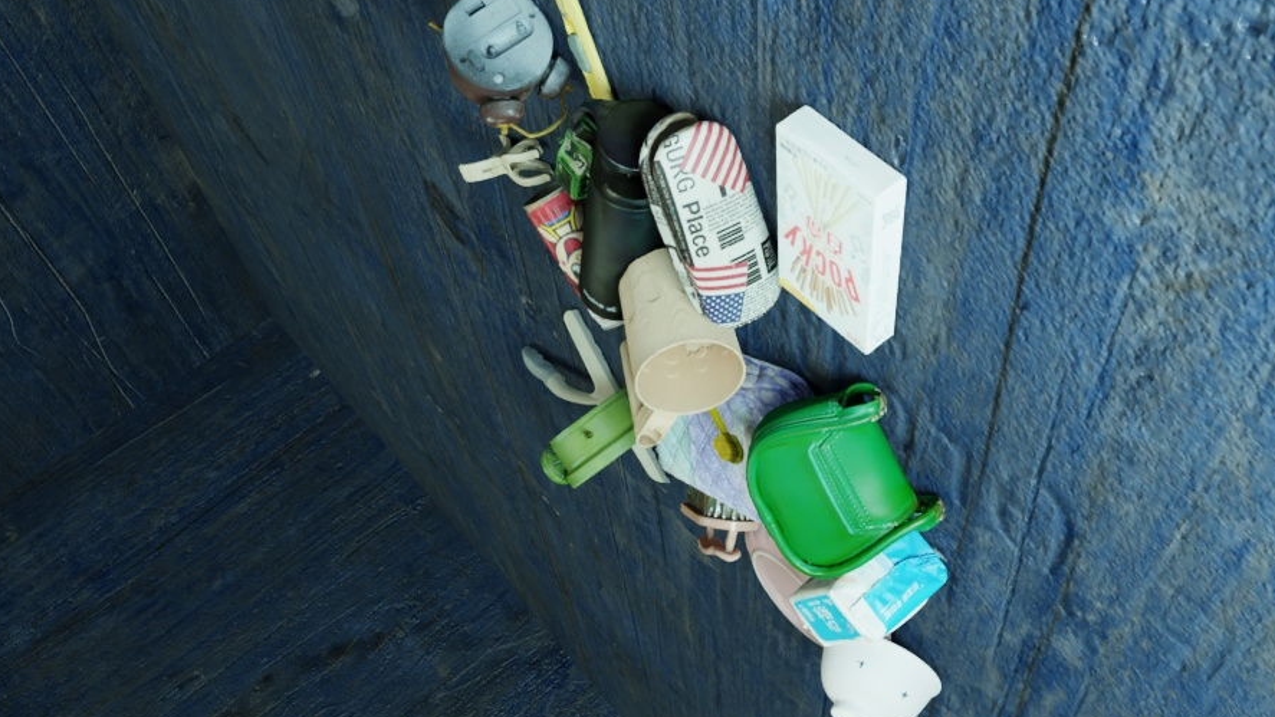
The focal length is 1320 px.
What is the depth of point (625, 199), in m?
0.995
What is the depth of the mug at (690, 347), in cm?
102.2
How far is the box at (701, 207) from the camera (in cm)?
90.8
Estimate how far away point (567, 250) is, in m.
1.145
